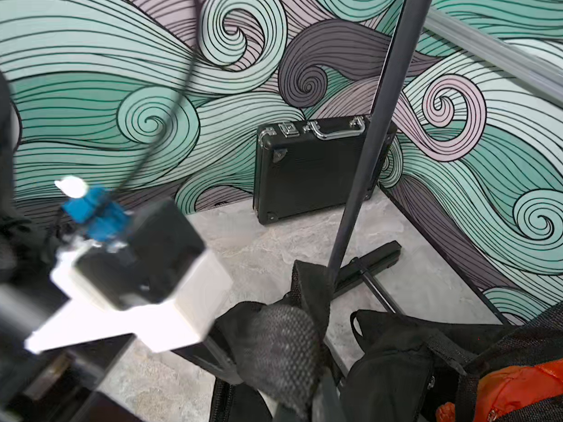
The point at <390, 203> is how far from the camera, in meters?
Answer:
about 0.799 meters
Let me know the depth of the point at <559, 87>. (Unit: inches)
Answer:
about 17.1 inches
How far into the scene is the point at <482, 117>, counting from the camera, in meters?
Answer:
about 0.582 meters
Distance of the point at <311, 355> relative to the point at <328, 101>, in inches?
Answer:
about 28.2 inches
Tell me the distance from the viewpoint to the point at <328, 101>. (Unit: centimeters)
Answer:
about 73.6 centimeters
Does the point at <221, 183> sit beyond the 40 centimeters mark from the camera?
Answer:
yes
